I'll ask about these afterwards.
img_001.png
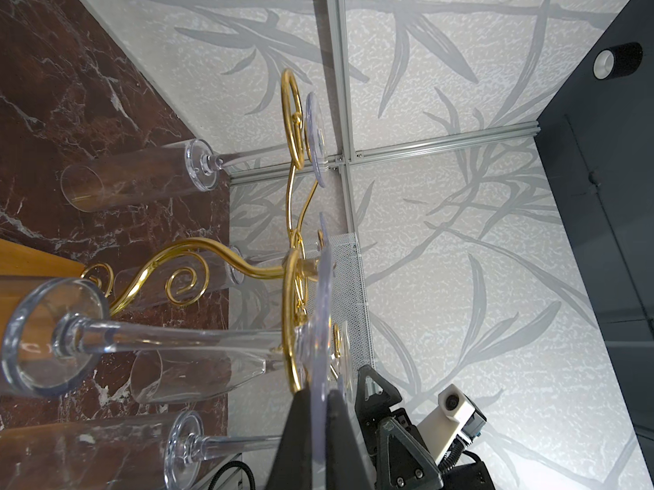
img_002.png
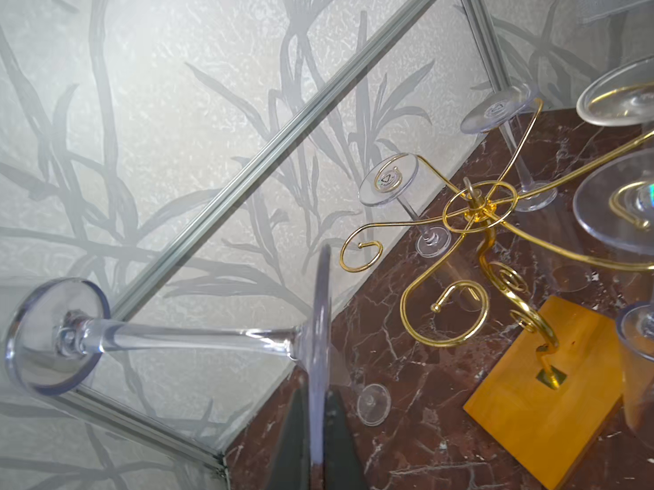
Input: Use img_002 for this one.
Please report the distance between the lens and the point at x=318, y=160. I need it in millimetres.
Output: 691mm
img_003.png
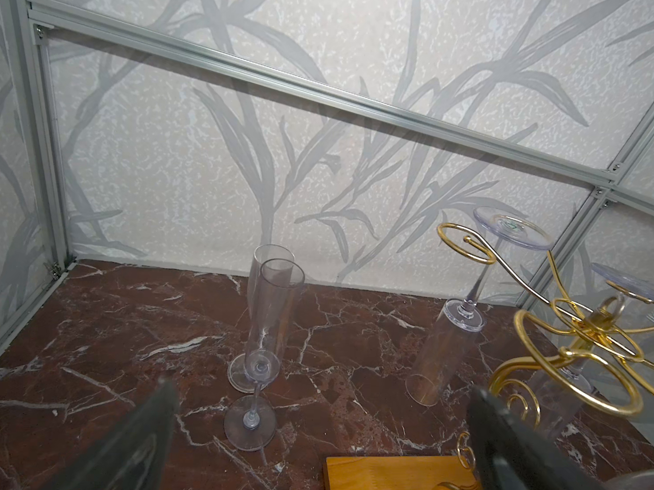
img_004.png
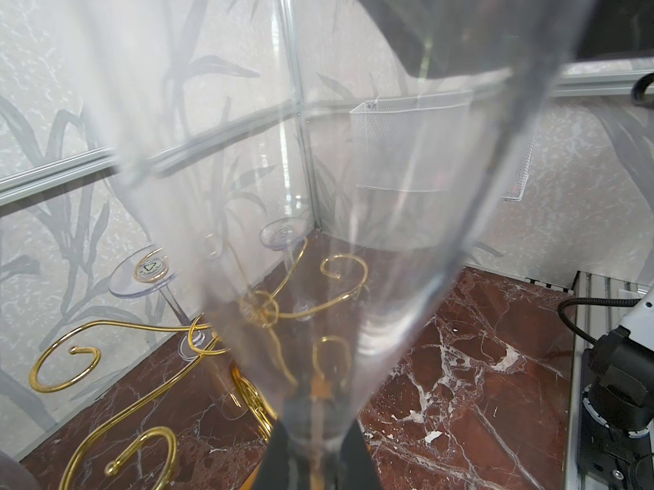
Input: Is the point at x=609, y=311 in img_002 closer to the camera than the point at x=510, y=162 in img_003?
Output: yes
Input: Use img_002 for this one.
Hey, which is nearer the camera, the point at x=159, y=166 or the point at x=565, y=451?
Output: the point at x=565, y=451
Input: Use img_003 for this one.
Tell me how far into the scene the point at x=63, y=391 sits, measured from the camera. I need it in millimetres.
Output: 378mm
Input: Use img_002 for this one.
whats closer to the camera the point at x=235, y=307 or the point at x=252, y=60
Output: the point at x=252, y=60
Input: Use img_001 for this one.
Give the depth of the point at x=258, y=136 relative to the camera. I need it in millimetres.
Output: 833mm
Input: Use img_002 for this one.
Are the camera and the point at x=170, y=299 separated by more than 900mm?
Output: no
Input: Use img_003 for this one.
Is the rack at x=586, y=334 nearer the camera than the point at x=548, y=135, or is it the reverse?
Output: the rack at x=586, y=334
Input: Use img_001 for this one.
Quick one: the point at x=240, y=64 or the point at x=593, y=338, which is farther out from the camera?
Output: the point at x=593, y=338
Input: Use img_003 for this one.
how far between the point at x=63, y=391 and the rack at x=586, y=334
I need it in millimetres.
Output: 555mm
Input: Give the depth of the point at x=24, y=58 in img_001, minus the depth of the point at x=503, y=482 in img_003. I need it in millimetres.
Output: 259mm
